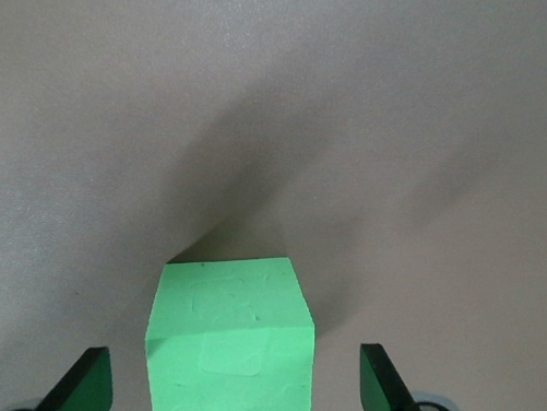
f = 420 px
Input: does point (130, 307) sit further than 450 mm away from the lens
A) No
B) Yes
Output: A) No
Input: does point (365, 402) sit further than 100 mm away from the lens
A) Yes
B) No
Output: A) Yes
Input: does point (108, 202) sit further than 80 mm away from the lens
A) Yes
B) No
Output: A) Yes
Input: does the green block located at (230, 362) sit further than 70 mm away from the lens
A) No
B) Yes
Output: B) Yes
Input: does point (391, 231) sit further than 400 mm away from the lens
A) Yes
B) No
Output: B) No
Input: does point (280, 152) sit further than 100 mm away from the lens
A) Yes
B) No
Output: A) Yes
